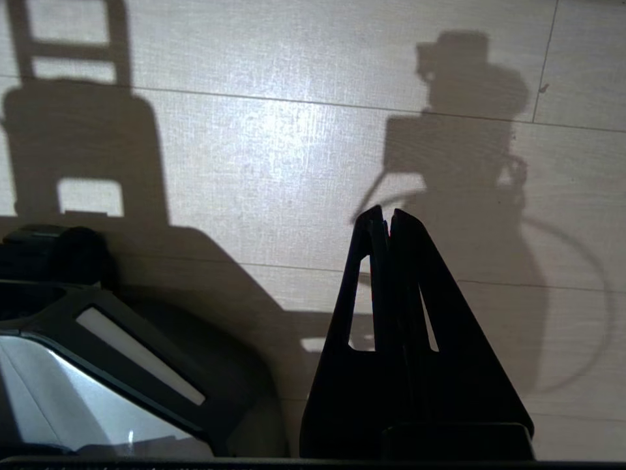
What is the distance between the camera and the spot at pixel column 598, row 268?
49.9 centimeters or so.
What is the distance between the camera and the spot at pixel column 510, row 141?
46.5 centimeters or so.
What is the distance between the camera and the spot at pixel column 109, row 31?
47.6 centimeters or so.
